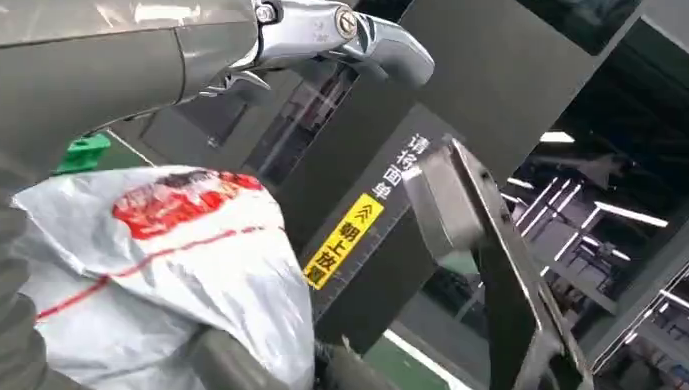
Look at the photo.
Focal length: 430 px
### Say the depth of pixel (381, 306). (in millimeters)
Around 354 mm

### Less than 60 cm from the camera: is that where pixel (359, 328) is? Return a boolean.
True

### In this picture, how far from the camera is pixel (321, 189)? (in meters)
Around 0.345 m

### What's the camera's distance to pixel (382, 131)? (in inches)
Around 13.3 in

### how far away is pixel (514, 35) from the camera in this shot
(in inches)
Around 13.0 in

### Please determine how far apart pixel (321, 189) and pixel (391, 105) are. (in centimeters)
Around 8.6 cm

